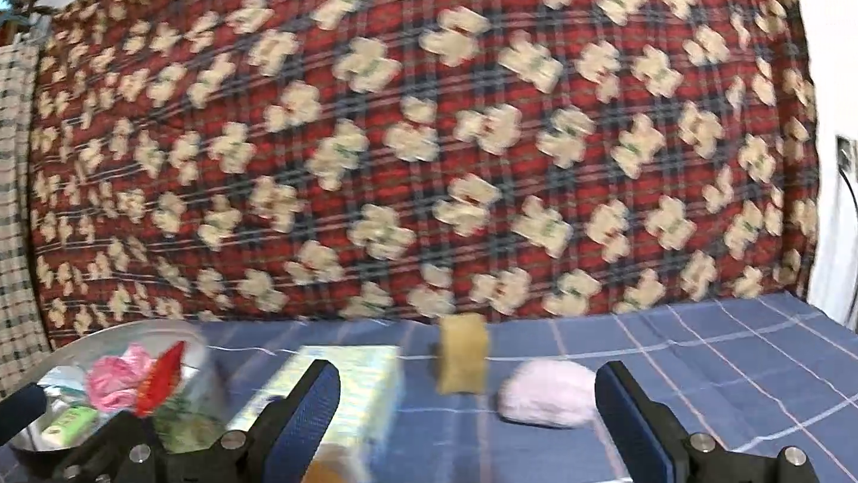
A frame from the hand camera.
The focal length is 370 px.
* **the yellow sponge at (x=463, y=337) size along longest axis (cm):** 7.4
* **the yellow sponge at (x=463, y=337) width (real) (cm):** 4.2
